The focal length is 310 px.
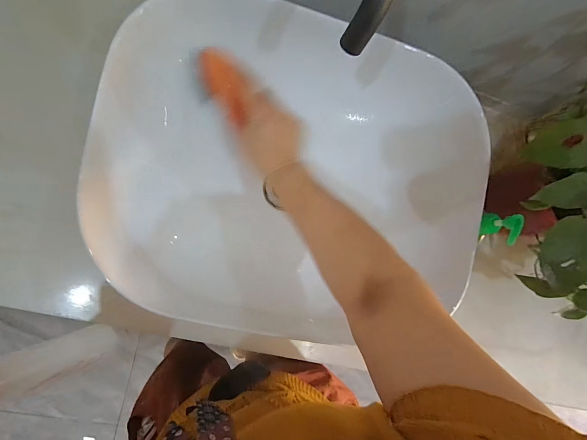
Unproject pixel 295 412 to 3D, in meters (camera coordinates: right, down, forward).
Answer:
(0.001, 0.156, 0.243)

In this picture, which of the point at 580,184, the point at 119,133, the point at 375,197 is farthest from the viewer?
the point at 375,197

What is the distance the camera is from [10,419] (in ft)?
3.240

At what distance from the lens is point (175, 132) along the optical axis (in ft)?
1.330

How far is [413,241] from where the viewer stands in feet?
1.627

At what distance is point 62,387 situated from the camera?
1.062 m

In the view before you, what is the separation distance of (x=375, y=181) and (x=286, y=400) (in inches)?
13.92

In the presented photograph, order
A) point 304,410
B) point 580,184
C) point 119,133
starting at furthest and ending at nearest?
1. point 580,184
2. point 119,133
3. point 304,410

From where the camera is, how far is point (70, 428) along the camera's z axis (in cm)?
102.6

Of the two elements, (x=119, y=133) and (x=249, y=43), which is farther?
(x=249, y=43)

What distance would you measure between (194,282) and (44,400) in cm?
118.1

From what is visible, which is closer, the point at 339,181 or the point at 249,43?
the point at 249,43

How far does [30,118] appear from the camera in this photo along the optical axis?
0.459 meters

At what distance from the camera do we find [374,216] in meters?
0.526

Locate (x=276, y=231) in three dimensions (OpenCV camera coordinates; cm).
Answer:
(-2.9, 1.9, 47.8)

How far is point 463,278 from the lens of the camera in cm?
45.0

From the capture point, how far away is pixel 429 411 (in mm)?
190

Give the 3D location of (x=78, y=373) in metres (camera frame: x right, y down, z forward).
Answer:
(-0.823, 0.588, 1.077)

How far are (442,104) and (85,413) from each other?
1.466 meters

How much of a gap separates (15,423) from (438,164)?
1557 mm

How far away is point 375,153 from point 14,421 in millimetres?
1496

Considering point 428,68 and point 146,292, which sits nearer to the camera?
point 146,292

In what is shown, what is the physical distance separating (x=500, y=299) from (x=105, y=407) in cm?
132.2
